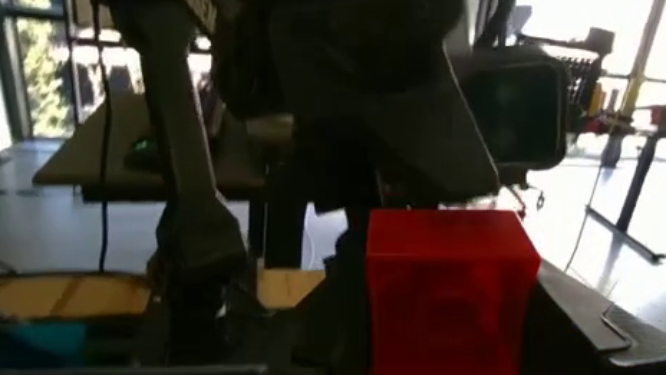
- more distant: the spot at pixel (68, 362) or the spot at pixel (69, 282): The spot at pixel (69, 282)
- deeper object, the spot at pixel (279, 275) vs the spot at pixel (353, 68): The spot at pixel (279, 275)
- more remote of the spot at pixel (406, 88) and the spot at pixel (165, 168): The spot at pixel (165, 168)
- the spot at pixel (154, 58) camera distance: 45 centimetres
